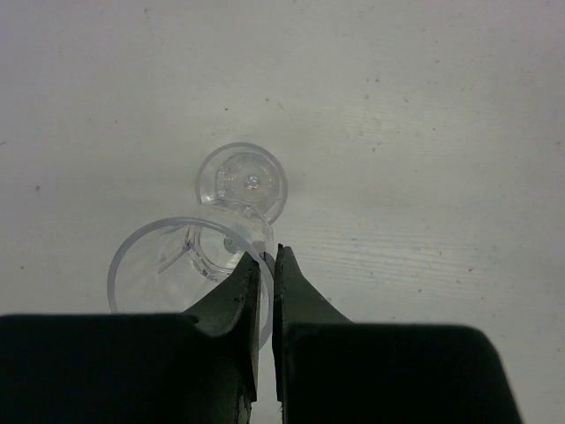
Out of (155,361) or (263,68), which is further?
(263,68)

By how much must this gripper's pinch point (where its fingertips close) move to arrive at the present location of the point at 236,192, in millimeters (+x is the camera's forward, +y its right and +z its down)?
(154, -37, -44)

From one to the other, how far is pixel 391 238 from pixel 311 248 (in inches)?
2.93

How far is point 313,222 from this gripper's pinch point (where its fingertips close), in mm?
170

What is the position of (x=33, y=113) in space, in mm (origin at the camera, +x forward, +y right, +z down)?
(301, -225, -90)

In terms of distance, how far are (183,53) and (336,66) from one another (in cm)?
13.1

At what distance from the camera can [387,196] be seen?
1.016 feet

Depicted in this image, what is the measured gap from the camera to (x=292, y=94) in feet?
0.97

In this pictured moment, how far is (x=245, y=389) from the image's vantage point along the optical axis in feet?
0.33

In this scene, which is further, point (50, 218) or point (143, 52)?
point (50, 218)

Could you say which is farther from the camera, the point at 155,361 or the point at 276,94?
the point at 276,94

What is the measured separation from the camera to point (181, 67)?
0.29 meters

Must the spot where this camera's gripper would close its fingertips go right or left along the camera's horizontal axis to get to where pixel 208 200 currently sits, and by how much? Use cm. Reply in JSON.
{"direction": "left", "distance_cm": 6.3}

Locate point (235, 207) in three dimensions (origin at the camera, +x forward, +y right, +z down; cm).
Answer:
(29.7, -4.5, -0.7)

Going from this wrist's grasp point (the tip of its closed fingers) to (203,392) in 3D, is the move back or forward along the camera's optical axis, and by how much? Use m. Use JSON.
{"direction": "back", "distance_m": 0.093}

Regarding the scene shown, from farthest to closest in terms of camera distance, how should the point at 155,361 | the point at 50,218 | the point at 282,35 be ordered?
the point at 50,218 → the point at 282,35 → the point at 155,361

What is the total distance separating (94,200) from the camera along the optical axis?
0.31m

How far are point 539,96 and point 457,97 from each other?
71 mm

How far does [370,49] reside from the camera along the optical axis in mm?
289

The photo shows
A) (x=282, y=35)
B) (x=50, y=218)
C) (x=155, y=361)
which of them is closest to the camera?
(x=155, y=361)

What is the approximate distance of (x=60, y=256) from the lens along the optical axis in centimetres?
32.3

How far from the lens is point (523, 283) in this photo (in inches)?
12.69

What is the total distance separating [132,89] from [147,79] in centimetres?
1.6

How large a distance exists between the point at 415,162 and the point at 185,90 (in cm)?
21.1

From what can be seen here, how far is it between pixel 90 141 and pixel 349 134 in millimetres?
230

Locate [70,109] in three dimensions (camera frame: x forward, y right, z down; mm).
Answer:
(300, -192, -92)

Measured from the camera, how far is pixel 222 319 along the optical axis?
77 mm
